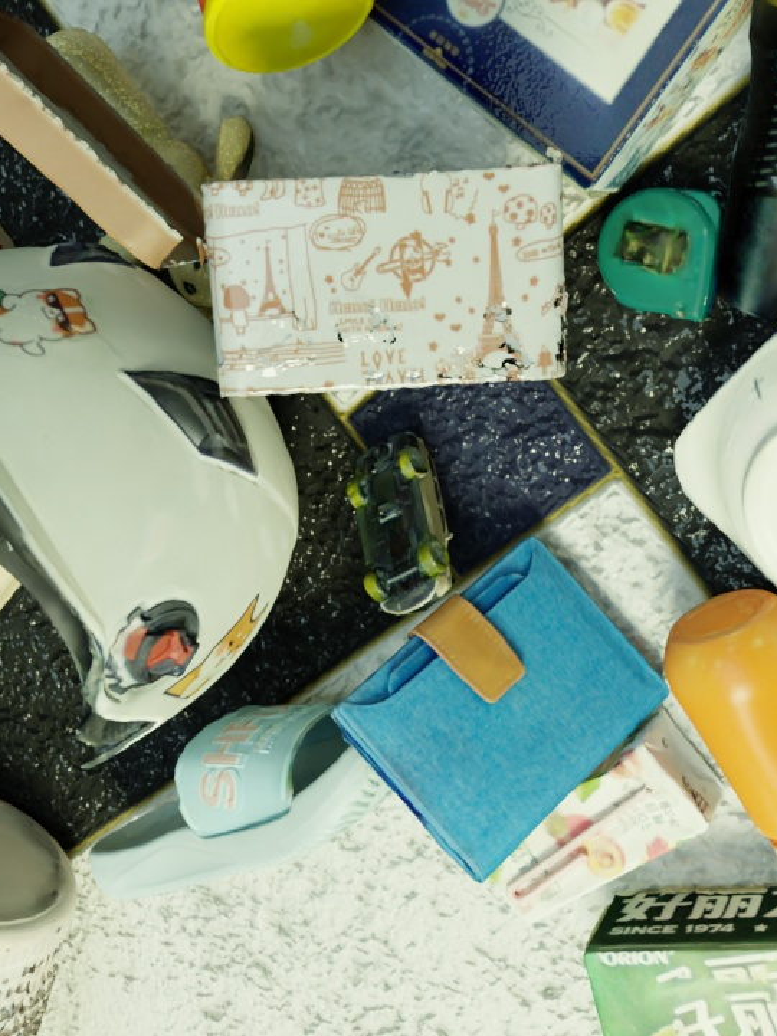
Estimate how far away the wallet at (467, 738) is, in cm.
61.4
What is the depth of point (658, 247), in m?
0.561
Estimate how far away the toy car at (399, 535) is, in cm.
63.6
